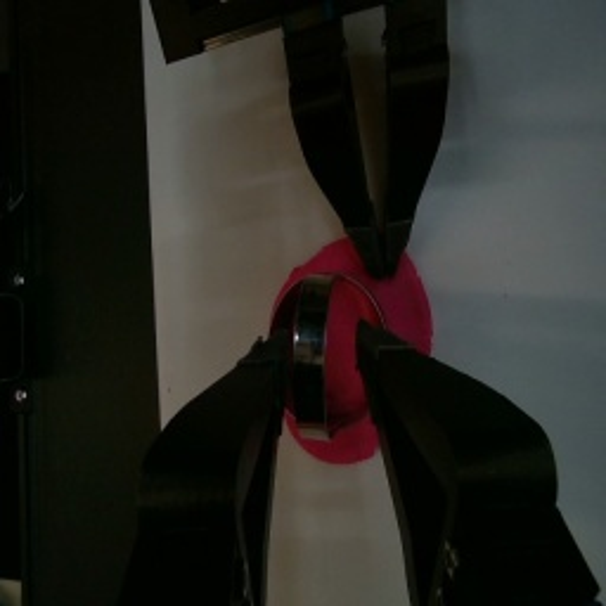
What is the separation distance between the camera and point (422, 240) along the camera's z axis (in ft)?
0.663

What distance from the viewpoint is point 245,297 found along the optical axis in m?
0.223

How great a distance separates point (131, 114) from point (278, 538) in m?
0.222

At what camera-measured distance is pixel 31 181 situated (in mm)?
260

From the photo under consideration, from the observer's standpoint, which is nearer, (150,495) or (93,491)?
(150,495)

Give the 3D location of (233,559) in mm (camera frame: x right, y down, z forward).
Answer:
(-12, 35, 67)

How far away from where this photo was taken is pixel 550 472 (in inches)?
2.76

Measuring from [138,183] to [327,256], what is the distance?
135 millimetres

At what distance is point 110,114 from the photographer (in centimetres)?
24.8

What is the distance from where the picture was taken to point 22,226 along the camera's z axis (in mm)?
259

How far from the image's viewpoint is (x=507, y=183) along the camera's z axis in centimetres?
19.4

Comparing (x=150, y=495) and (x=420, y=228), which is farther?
(x=420, y=228)

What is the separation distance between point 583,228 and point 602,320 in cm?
3.6

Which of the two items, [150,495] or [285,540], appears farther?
[285,540]

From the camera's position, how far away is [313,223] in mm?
215

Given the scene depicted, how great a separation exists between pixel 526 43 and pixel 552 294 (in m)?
0.100

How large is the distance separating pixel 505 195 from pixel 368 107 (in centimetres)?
8.2

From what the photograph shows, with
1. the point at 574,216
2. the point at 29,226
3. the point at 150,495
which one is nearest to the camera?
the point at 150,495

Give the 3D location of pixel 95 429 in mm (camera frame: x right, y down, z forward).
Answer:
(-134, 62, 241)

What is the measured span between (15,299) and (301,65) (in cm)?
23.0

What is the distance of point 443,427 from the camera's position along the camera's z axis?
0.077 m

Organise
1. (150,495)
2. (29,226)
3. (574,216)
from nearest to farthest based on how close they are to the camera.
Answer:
(150,495)
(574,216)
(29,226)

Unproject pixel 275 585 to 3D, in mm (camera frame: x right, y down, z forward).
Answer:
(-14, 122, 212)
